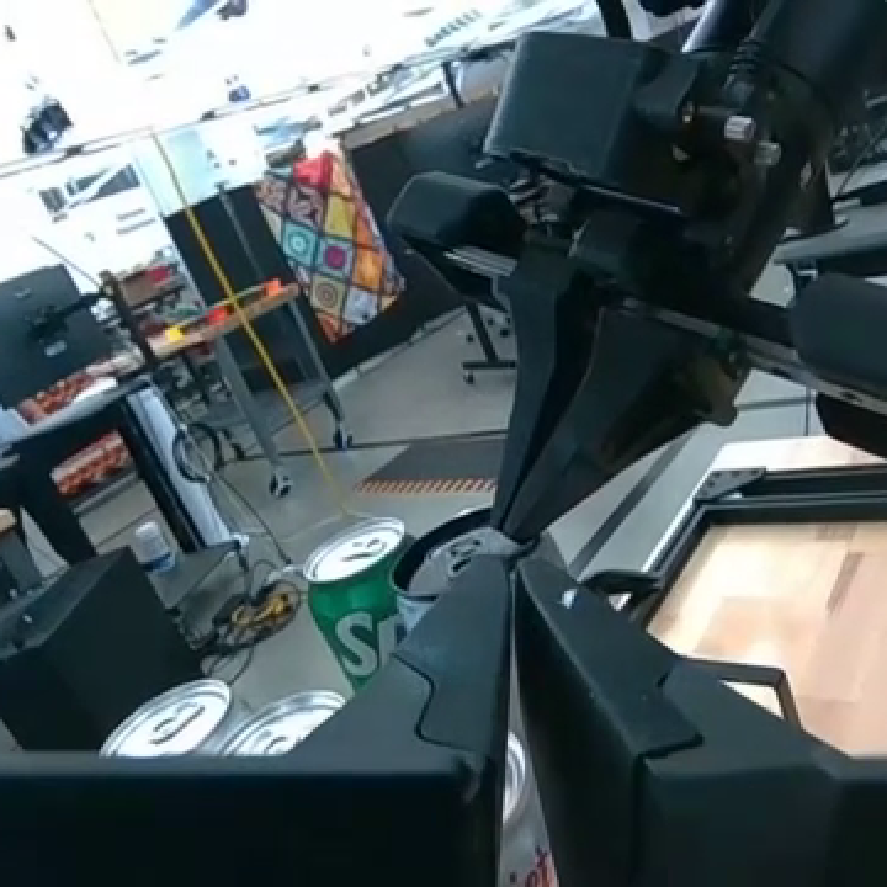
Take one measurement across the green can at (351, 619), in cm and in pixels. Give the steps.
Actual size ≈ 7.3 cm
Edge pixels: (348, 678), (356, 528)
Size in pixels = √((356 - 348)² + (678 - 528)²) = 150 px
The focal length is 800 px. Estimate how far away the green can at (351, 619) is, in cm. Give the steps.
Depth = focal length · actual size / size in pixels = 800 · 7.3 / 150 = 38.9 cm
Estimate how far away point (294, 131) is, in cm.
494.9
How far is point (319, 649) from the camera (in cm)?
273.1
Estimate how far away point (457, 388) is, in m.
4.71
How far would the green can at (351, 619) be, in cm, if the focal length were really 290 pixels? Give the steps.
Depth = focal length · actual size / size in pixels = 290 · 7.3 / 150 = 14.1 cm
